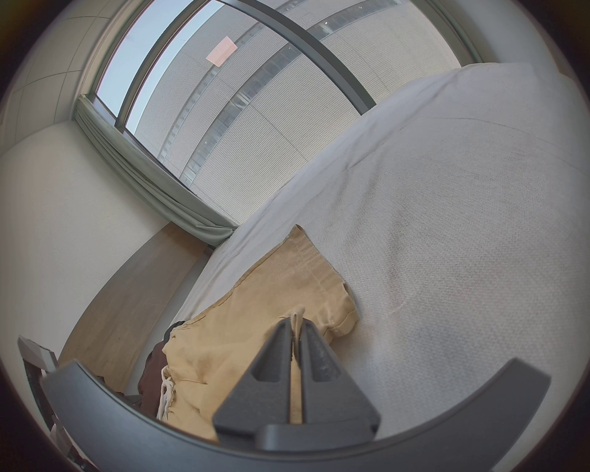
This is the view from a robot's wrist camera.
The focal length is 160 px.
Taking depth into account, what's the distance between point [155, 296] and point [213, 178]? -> Close to 93.4 cm.
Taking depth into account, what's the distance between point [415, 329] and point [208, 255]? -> Close to 142.6 cm.
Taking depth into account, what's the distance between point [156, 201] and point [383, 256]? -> Close to 145.8 cm.
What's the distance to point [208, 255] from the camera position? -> Depth: 125.0 cm.
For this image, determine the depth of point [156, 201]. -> 98.5 cm, roughly.
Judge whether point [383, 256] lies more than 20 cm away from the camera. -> no
